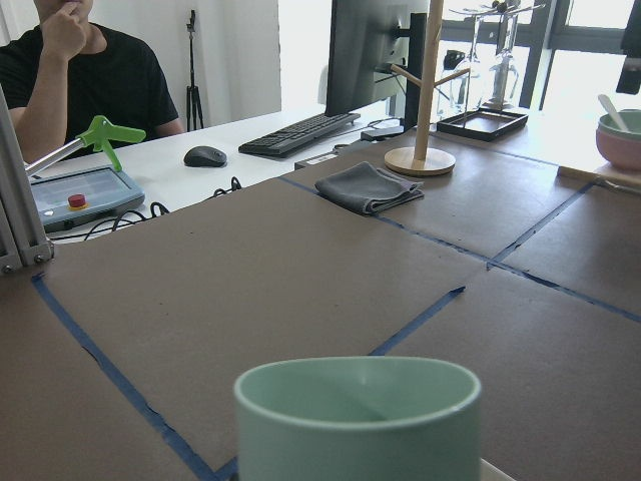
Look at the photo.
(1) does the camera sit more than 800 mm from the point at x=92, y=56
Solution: yep
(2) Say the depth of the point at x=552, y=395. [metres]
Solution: The point at x=552, y=395 sits about 0.373 m away.
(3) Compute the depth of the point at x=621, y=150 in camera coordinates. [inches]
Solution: That's 30.0 in.
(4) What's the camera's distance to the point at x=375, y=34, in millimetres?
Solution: 1081 mm, roughly.
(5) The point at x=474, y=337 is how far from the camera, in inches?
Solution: It's 17.2 in away.
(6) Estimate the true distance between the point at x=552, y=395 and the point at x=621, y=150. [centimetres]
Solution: 56.5 cm or so.
